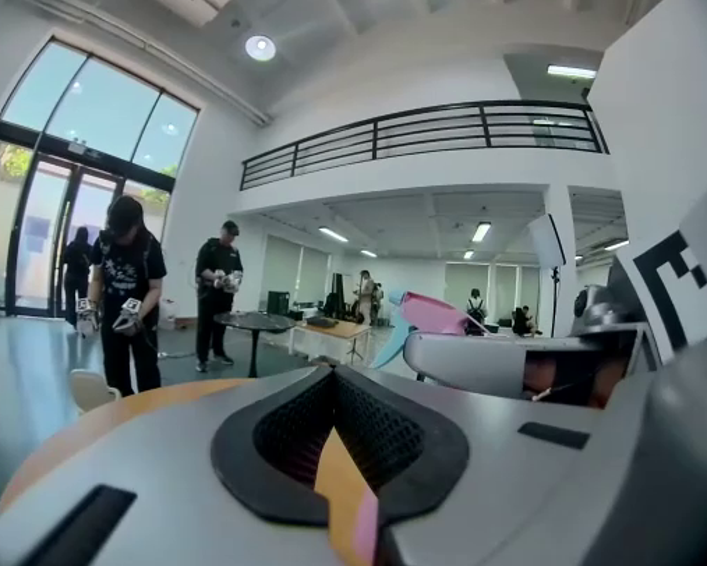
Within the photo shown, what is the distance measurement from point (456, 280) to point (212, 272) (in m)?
6.091

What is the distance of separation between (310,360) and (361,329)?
93.0 centimetres

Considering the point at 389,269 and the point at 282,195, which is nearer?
the point at 282,195

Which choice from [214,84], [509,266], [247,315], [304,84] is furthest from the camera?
[509,266]

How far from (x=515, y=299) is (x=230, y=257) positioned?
6935 millimetres

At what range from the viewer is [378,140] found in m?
2.489

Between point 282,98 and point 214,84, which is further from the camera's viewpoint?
point 282,98

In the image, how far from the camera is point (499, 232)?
3608 mm

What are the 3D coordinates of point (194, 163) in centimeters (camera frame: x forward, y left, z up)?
(279.5, 282.5, 211.6)

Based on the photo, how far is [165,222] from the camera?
104.37 inches

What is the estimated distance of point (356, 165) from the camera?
2.450 meters

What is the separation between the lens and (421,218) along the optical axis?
3.570 meters

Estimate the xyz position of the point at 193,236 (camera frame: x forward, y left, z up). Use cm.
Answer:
(305.1, 282.9, 79.2)

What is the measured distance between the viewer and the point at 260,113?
3.333 metres

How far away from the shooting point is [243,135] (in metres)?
3.504

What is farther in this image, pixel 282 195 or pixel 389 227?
pixel 389 227

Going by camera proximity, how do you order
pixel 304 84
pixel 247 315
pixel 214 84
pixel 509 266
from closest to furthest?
pixel 247 315 < pixel 214 84 < pixel 304 84 < pixel 509 266

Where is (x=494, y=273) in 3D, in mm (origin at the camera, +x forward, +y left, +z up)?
(5668, -4132, 203)

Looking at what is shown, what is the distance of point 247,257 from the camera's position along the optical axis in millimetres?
4186

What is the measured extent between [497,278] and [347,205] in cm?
497.0

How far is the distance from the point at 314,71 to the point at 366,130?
89.65 inches

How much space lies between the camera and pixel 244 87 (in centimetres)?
299.9

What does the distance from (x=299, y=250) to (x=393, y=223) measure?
300.8cm
